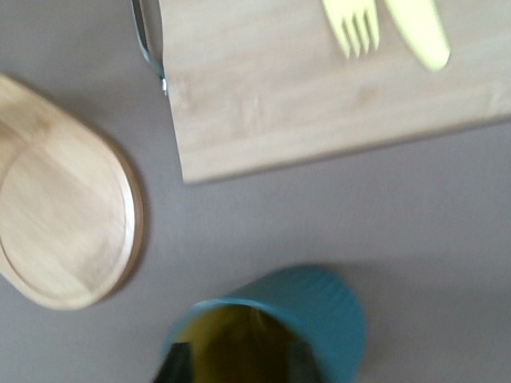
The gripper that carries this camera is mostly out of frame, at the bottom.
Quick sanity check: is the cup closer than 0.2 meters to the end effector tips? yes
